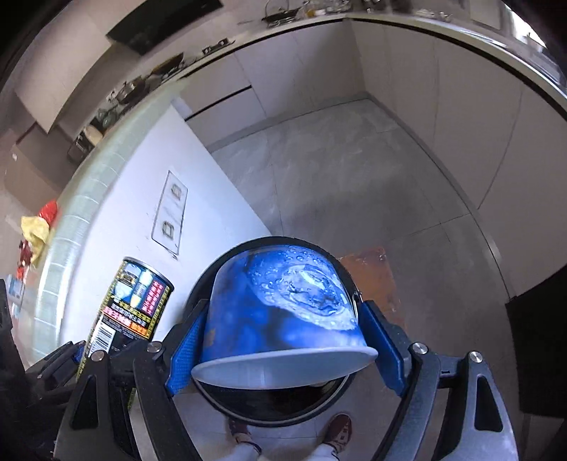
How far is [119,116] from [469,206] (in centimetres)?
270.8

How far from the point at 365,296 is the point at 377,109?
156.4 cm

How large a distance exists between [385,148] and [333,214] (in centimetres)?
57.5

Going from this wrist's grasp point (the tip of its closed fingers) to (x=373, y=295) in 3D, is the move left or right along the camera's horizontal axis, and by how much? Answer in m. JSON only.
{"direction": "right", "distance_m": 0.181}

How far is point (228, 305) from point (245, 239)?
687 mm

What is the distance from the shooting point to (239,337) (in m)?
0.074

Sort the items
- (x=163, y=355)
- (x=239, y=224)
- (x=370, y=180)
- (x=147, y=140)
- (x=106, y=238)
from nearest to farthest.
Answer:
1. (x=163, y=355)
2. (x=106, y=238)
3. (x=147, y=140)
4. (x=239, y=224)
5. (x=370, y=180)

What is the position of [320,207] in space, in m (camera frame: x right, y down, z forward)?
(0.177, -0.192, 1.094)

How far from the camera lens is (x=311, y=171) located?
1232 mm

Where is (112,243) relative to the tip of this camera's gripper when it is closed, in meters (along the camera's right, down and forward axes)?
(-0.264, -0.038, 0.124)

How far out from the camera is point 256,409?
20.4cm

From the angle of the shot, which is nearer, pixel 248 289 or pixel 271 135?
pixel 248 289

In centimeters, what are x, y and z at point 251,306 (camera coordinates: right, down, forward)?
(-1.3, 2.4, 8.2)

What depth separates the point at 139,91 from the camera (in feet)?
4.011

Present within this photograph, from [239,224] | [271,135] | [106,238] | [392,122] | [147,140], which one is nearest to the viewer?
[106,238]

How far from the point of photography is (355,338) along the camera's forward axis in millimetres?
79

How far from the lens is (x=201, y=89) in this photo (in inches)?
47.85

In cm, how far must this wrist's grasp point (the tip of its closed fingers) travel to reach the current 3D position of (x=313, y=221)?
96.2

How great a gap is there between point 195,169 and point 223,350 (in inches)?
23.31

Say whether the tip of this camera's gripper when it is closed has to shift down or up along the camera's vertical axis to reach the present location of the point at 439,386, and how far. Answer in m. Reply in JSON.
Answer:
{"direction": "down", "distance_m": 0.019}

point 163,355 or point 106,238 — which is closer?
point 163,355

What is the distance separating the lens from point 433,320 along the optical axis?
675mm

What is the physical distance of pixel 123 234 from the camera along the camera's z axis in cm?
27.9

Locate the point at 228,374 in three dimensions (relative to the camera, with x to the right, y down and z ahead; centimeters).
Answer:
(-2.9, 6.5, 9.3)

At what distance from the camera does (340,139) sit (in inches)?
50.93

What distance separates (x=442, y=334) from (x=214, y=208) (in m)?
0.940
